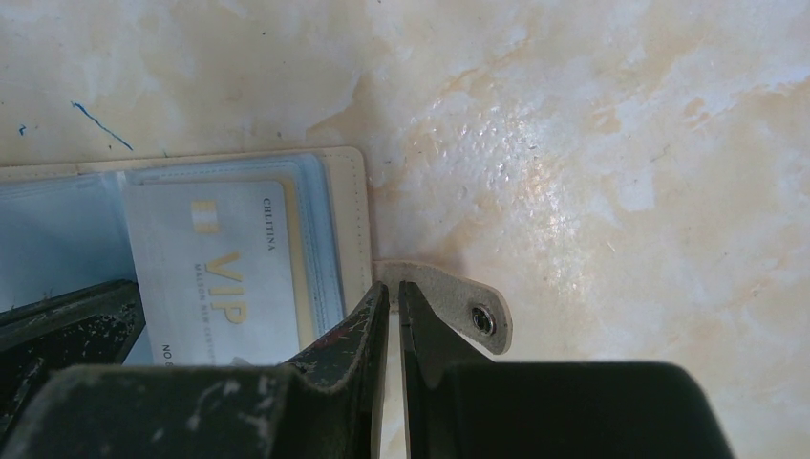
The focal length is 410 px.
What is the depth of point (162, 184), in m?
0.140
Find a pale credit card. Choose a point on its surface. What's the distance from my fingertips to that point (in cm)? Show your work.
Where the fingertips would meet: at (394, 289), depth ≈ 14.9 cm
Pale credit card: at (209, 238), depth ≈ 14.4 cm
Forward = object depth - fingertip depth = 14.4 - 14.9 = -0.5 cm
Right of the fingertips ≈ -6.4 cm
Down from the fingertips ≈ -1.8 cm
Total distance = √(forward² + right² + down²) = √((-0.5)² + (-6.4)² + (-1.8)²) = 6.7 cm
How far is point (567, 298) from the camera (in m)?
0.152
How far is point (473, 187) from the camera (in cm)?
14.3
